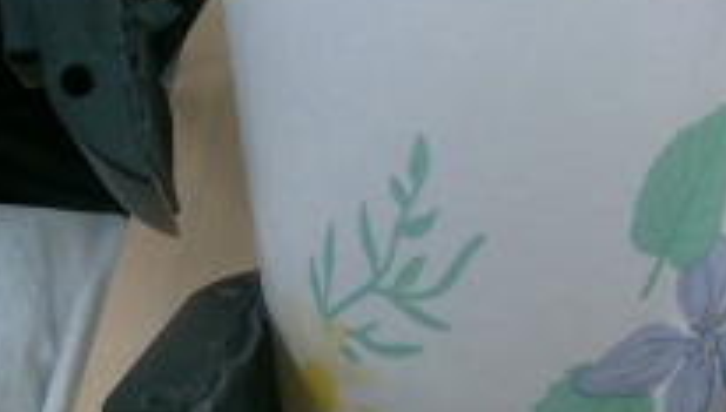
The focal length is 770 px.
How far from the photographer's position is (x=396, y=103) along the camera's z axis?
0.064 metres

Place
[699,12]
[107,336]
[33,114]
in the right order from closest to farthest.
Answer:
[699,12] < [107,336] < [33,114]

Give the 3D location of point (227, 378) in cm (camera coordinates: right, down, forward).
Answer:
(-1.2, 1.6, 7.1)

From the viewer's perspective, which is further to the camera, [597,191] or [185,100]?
[185,100]

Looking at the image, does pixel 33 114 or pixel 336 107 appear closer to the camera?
pixel 336 107

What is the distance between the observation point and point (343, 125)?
0.067m

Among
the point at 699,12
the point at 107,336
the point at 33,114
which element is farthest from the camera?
the point at 33,114

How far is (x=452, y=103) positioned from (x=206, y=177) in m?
0.261

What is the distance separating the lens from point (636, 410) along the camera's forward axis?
69mm

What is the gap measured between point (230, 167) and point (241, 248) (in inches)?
1.77

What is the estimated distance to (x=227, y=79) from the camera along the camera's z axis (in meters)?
0.357

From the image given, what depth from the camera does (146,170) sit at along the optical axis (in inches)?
5.88

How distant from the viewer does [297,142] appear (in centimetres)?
7.1

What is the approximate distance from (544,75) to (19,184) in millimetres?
321

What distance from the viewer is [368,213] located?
0.068 metres

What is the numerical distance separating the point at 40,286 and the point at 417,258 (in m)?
0.263

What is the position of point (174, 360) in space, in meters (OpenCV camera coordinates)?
(-0.018, 0.015, 0.073)

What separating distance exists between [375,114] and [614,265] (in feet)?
0.080

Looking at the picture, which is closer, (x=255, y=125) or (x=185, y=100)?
(x=255, y=125)

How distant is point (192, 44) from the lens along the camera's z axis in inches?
15.04

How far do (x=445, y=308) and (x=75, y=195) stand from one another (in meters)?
0.308

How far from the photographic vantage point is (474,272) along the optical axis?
0.215 feet

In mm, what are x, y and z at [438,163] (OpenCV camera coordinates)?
(6, -3, 64)
